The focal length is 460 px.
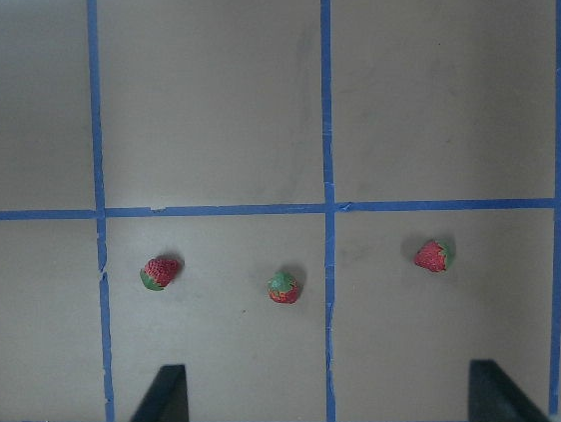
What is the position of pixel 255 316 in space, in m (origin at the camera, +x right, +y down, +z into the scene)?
(-0.027, 0.113, 0.498)

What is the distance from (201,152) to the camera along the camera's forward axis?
486 mm

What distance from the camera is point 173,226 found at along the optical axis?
1.621 feet

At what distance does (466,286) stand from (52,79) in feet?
1.590

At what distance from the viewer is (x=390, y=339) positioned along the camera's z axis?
0.492 meters

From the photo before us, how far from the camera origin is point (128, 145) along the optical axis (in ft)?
1.604

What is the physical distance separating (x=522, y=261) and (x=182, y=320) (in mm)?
365

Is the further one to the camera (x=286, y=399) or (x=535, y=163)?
(x=286, y=399)

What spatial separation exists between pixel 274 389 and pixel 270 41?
1.205 feet

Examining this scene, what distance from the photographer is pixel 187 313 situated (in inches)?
19.75

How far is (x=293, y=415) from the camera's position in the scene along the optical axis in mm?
505

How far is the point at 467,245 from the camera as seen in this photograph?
480mm

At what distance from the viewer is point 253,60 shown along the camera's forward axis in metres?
0.474

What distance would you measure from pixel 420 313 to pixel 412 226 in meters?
0.093

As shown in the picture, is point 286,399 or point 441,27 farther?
point 286,399

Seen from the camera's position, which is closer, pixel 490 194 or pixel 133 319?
pixel 490 194

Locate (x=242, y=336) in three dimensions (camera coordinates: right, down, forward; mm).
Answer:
(-41, 135, 501)

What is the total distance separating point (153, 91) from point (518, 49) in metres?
0.374

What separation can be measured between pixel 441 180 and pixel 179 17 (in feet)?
1.041

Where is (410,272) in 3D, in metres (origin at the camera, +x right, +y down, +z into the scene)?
(0.137, 0.065, 0.485)

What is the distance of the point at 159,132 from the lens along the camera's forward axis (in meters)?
0.486
